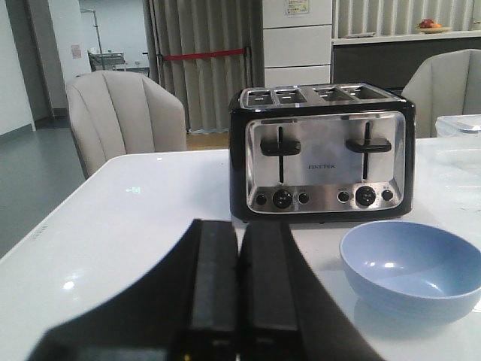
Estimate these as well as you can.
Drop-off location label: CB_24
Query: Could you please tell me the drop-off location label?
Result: CB_24
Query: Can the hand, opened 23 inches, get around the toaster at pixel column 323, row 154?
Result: yes
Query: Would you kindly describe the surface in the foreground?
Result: It is a smooth, white tabletop.
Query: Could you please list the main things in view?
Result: Toaster, blue bowl, white table, chairs, gripper
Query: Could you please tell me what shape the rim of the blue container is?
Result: The rim is round.
